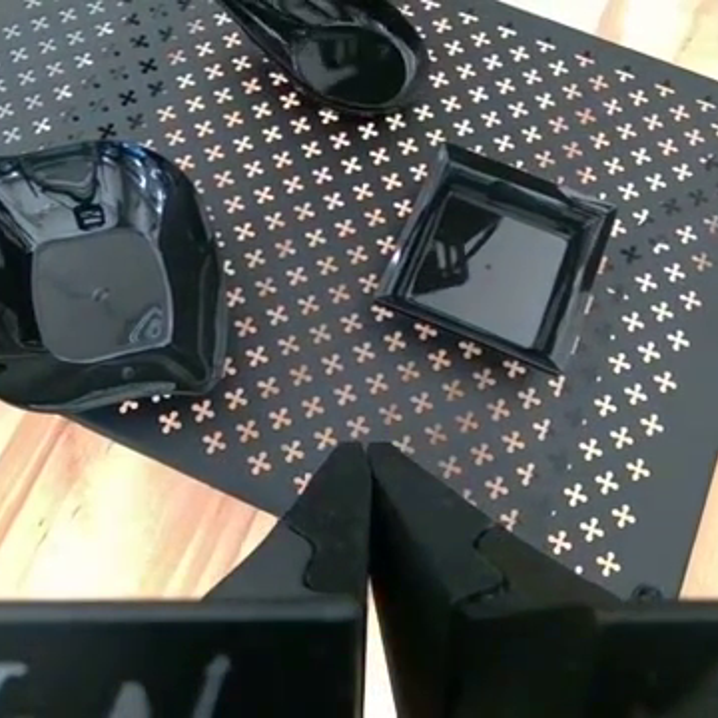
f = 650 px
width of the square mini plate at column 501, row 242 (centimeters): 6
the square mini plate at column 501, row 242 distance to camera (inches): 9
